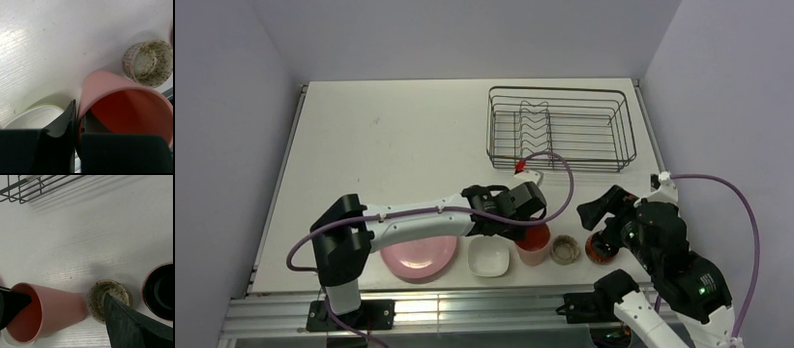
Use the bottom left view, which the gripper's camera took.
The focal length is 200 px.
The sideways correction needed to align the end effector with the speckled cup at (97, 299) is 71 millimetres to the right.
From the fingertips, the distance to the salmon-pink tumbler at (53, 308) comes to 131 millimetres.
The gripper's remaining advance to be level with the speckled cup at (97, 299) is 110 millimetres.
